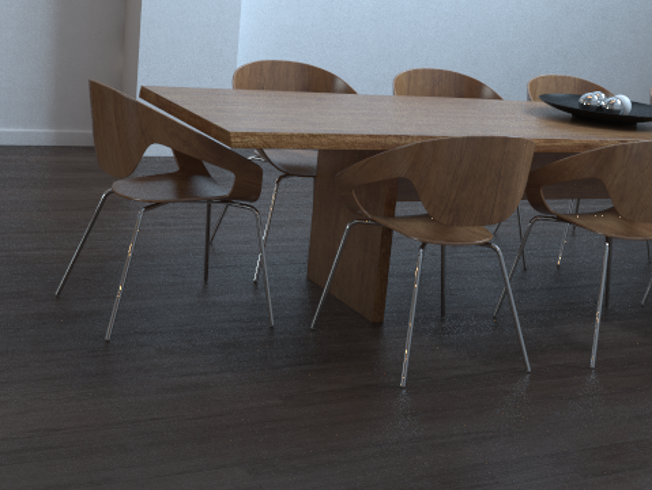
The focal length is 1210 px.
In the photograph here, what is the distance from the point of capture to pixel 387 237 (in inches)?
177

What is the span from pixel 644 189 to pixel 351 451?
152 centimetres

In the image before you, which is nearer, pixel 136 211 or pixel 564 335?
pixel 564 335

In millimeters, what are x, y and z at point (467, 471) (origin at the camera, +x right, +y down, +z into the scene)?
(393, 629, 3345)

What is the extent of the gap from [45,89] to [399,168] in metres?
3.87

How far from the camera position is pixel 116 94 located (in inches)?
160

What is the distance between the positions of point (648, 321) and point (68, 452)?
255 cm

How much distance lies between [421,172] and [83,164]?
3455mm

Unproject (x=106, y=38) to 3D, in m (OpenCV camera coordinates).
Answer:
(-1.29, -1.22, 7.29)

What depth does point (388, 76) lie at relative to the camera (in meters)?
8.14

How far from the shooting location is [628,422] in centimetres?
378

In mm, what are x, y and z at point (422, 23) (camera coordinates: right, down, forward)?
(655, -1504, 8148)

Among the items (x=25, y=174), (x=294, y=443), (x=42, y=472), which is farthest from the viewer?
(x=25, y=174)

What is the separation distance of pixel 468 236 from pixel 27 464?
5.48 feet

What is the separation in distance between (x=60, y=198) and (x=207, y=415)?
273 centimetres

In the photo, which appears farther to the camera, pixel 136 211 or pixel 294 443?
pixel 136 211

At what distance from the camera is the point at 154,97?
461 centimetres

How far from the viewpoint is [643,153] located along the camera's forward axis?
414 cm

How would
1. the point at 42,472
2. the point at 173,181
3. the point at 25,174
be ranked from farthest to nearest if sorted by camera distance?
the point at 25,174
the point at 173,181
the point at 42,472

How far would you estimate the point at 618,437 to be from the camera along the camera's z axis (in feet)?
12.0

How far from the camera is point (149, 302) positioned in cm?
457

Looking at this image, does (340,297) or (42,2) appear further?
(42,2)

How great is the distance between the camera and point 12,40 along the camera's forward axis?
7.07 meters
